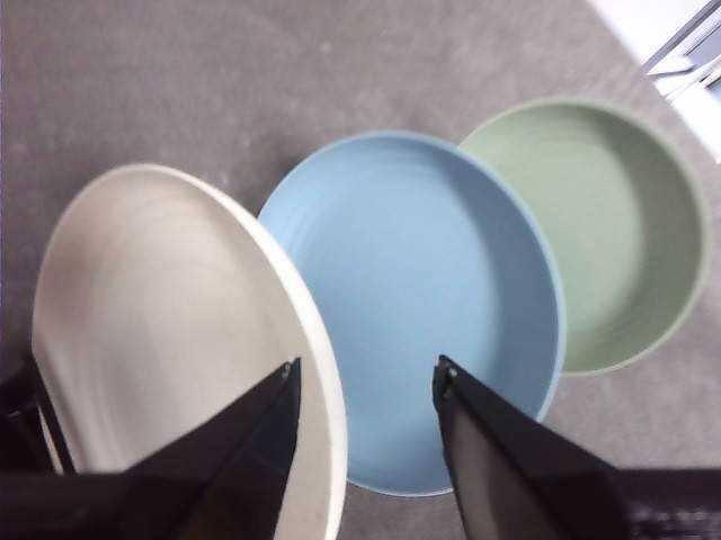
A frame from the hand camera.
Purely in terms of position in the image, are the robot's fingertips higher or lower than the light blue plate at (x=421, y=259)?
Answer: Lower.
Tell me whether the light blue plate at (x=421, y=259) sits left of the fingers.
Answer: No.
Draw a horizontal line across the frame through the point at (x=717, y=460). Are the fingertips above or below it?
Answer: Above.
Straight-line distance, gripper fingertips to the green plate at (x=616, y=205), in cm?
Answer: 29.7 cm.
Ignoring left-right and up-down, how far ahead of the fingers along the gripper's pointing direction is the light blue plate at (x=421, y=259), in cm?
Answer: 16.6 cm.
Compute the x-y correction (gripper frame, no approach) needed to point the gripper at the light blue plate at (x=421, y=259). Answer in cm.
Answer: 3.1 cm right; 2.6 cm down.
